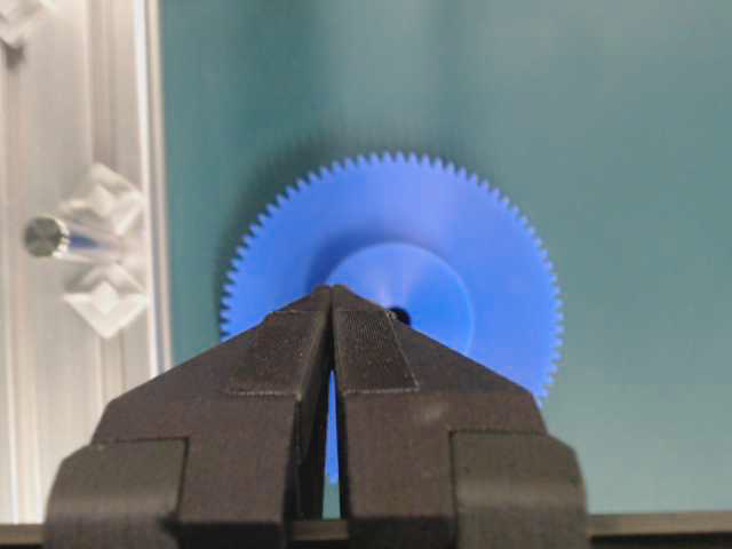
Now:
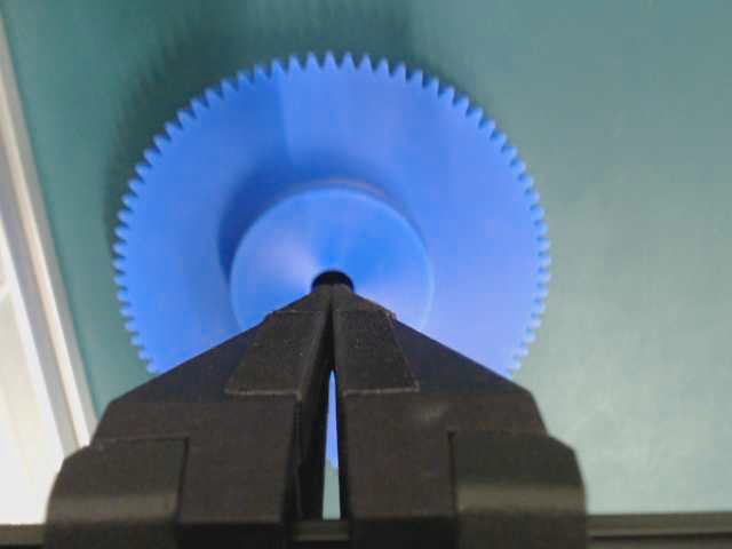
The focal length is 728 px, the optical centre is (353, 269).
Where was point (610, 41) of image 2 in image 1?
[599, 160]
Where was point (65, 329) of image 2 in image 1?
[171, 360]
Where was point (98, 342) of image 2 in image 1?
hidden
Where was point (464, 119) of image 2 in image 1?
[496, 203]
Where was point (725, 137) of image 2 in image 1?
[691, 233]
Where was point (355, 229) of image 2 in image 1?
[414, 275]
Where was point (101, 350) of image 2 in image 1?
hidden
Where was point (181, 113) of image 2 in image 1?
[288, 189]
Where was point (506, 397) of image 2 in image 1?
on the gripper
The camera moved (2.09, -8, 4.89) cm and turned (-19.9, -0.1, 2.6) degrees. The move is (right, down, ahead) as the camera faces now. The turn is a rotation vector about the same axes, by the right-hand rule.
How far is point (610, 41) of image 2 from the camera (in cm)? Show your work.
Match in image 1: (599, 160)
Lens distortion: small
Corrected for the turn = (599, 160) rotated by (19.9, 0.1, -2.6) degrees = (620, -138)
Disparity in y = -138 - 41 = -179 px
Pixels from centre = -138 - 269 = -407 px
Depth = (focal length * move down - pixels from centre * move ahead) / disparity = (728 * (-8) - (-407) * 4.89) / (-179) = (-5824 - (-1990.23)) / (-179) = -3833.77 / (-179) = 21.4 cm
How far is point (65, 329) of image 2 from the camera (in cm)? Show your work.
Match in image 1: (171, 360)
Lens distortion: small
Corrected for the turn = (171, 360) rotated by (19.9, 0.1, -2.6) degrees = (168, 112)
Disparity in y = 112 - 329 = -217 px
Pixels from centre = 112 - 269 = -157 px
Depth = (focal length * move down - pixels from centre * move ahead) / disparity = (728 * (-8) - (-157) * 4.89) / (-217) = (-5824 - (-767.73)) / (-217) = -5056.27 / (-217) = 23.3 cm
